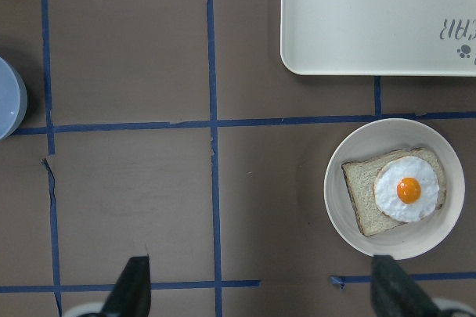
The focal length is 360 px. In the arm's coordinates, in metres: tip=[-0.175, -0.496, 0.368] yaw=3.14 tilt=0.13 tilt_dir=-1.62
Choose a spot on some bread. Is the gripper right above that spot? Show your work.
Bread: at (360, 173)
Going straight down, the gripper lands at: (238, 178)
Error right in the picture: about 0.170 m
Error up in the picture: about 0.005 m
Picture right, in the arm's axes = (cos(yaw), sin(yaw)) = (cos(3.14), sin(3.14)) = (-1.000, 0.002)
Picture up, in the arm's axes = (-sin(yaw), cos(yaw)) = (-0.002, -1.000)
Move = error right * picture right + error up * picture up = 0.170 * (-1.000, 0.002) + 0.005 * (-0.002, -1.000) = (-0.170, -0.005) m
Goal = tip + move = (-0.175, -0.496) + (-0.170, -0.005) = (-0.345, -0.501) m
Distance to move = sqrt((-0.170)^2 + (-0.005)^2) = 0.170 m
Lined up (within 0.02 m)? 0.170 >= 0.02, so no
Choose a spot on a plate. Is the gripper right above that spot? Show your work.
Plate: at (380, 137)
Going straight down, the gripper lands at: (238, 178)
Error right in the picture: about 0.205 m
Error up in the picture: about 0.055 m
Picture right, in the arm's axes = (cos(yaw), sin(yaw)) = (cos(3.14), sin(3.14)) = (-1.000, 0.002)
Picture up, in the arm's axes = (-sin(yaw), cos(yaw)) = (-0.002, -1.000)
Move = error right * picture right + error up * picture up = 0.205 * (-1.000, 0.002) + 0.055 * (-0.002, -1.000) = (-0.205, -0.055) m
Goal = tip + move = (-0.175, -0.496) + (-0.205, -0.055) = (-0.380, -0.551) m
Distance to move = sqrt((-0.205)^2 + (-0.055)^2) = 0.212 m
Lined up (within 0.02 m)? 0.212 >= 0.02, so no
